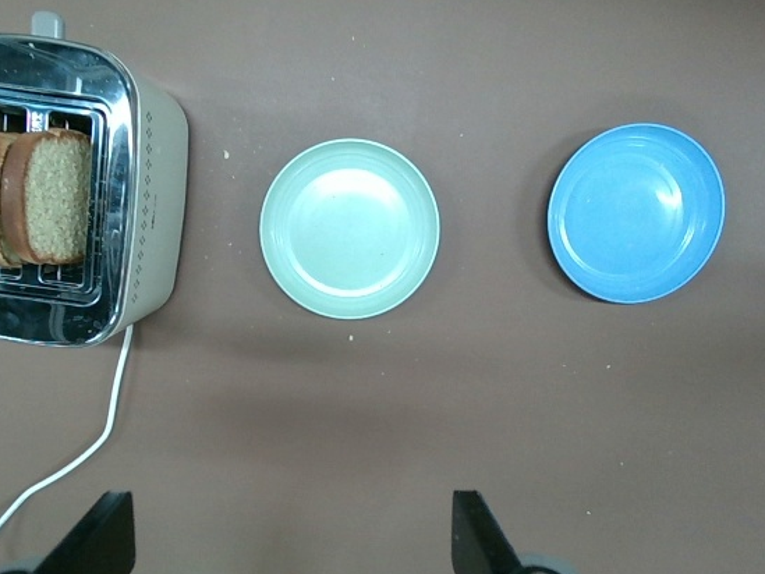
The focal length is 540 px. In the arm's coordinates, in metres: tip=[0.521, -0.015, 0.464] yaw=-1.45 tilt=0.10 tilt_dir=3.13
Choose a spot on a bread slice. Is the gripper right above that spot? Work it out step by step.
Bread slice: at (43, 187)
Spot straight below the gripper: (325, 276)
Gap right in the picture ≈ -0.209 m
Gap up in the picture ≈ 0.103 m
Picture right, in the arm's axes = (cos(yaw), sin(yaw)) = (cos(-1.45), sin(-1.45)) = (0.121, -0.993)
Picture up, in the arm's axes = (-sin(yaw), cos(yaw)) = (0.993, 0.121)
Move = gap right × picture right + gap up × picture up = -0.209 × (0.121, -0.993) + 0.103 × (0.993, 0.121) = (0.077, 0.220) m
New position = tip + move = (0.521, -0.015) + (0.077, 0.220) = (0.598, 0.205) m
Distance to move = √(0.077² + 0.220²) = 0.233 m
Lined up (within 0.02 m)? 0.233 ≥ 0.02, so no
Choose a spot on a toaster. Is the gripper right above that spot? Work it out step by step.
Toaster: at (32, 82)
Spot straight below the gripper: (325, 276)
Gap right in the picture ≈ -0.221 m
Gap up in the picture ≈ 0.184 m
Picture right, in the arm's axes = (cos(yaw), sin(yaw)) = (cos(-1.45), sin(-1.45)) = (0.121, -0.993)
Picture up, in the arm's axes = (-sin(yaw), cos(yaw)) = (0.993, 0.121)
Move = gap right × picture right + gap up × picture up = -0.221 × (0.121, -0.993) + 0.184 × (0.993, 0.121) = (0.156, 0.242) m
New position = tip + move = (0.521, -0.015) + (0.156, 0.242) = (0.677, 0.227) m
Distance to move = √(0.156² + 0.242²) = 0.288 m
Lined up (within 0.02 m)? 0.288 ≥ 0.02, so no
